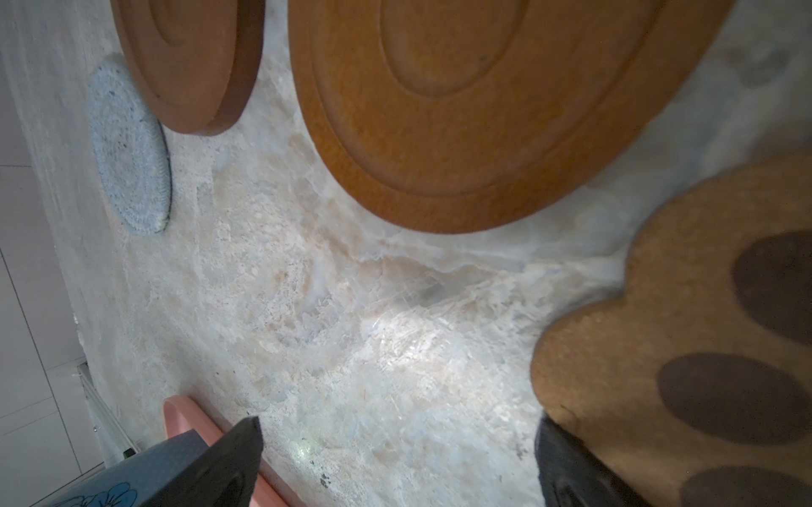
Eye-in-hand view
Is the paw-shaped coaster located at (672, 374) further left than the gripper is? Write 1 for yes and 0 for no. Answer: 0
